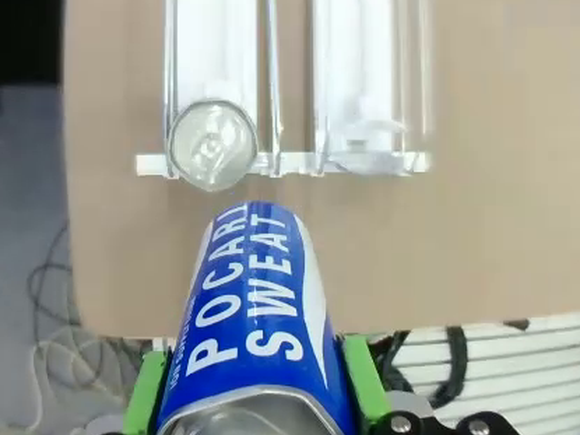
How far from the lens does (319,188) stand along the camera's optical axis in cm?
43.7

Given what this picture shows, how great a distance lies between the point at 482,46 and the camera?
0.431 meters

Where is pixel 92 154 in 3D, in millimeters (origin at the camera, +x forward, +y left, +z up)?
(409, 168, 54)

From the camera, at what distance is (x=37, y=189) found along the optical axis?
1258 mm

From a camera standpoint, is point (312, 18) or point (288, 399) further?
point (312, 18)

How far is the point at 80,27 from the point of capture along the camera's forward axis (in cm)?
38.8

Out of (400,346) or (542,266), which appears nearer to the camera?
(542,266)

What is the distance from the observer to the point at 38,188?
4.130 ft

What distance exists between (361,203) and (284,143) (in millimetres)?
86

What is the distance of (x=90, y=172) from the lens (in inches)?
16.21

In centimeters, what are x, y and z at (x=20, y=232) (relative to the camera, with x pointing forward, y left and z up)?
(127.1, 74.5, -4.4)

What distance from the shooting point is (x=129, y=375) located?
137.0 cm

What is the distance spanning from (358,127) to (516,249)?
7.97 inches

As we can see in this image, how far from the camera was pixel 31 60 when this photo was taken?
0.838 meters

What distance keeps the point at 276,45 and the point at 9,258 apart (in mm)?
1195

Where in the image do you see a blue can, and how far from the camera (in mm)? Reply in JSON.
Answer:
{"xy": [256, 318], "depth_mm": 123}

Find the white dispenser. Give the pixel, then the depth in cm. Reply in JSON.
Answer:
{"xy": [361, 10], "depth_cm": 40.9}

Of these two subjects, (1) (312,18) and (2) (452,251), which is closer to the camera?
(1) (312,18)

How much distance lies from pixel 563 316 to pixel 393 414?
667mm
